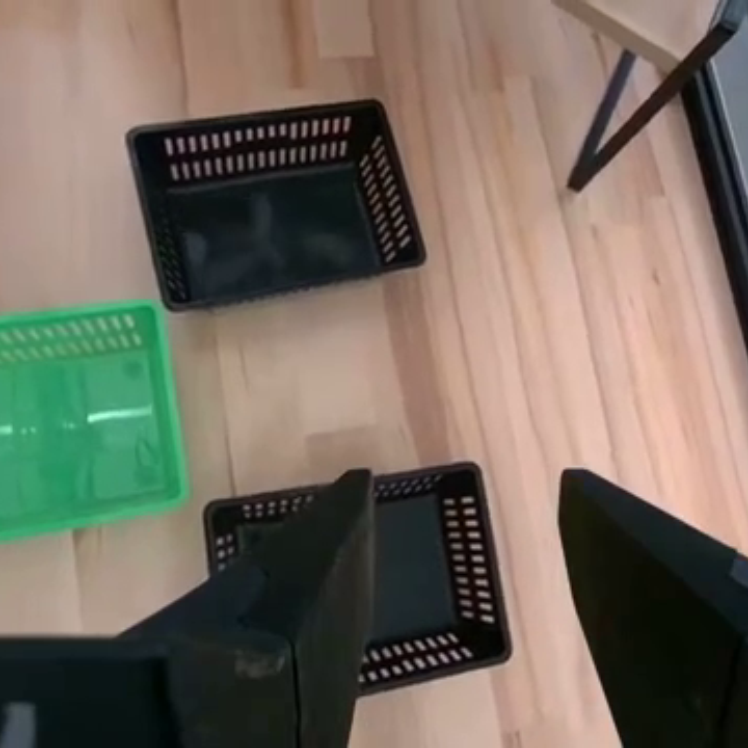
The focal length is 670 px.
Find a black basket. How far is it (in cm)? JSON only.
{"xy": [277, 204], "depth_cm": 45.0}
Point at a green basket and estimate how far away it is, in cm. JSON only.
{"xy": [13, 433], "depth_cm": 38.4}
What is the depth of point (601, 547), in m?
0.09
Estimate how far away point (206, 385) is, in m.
0.42
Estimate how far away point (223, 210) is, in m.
0.44
